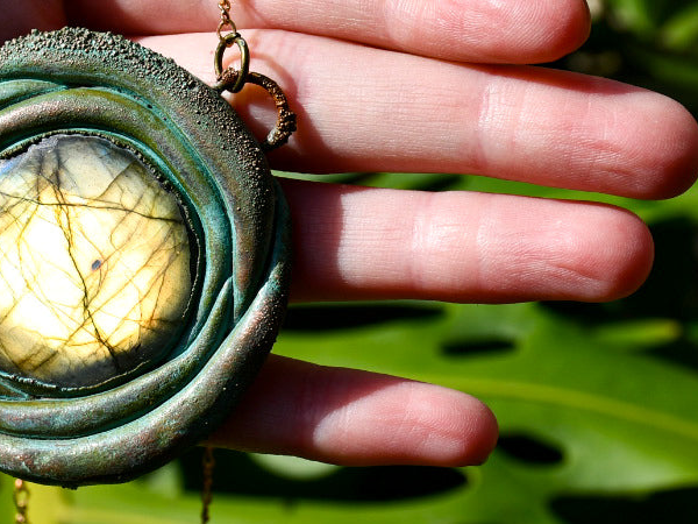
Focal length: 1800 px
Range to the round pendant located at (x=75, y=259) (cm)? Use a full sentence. From the viewpoint of this photo, the round pendant located at (x=75, y=259) is 26.4 cm away.
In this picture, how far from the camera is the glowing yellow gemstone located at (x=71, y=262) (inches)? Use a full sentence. Relative to the camera, the glowing yellow gemstone located at (x=71, y=262) sits at a depth of 10.4 in.
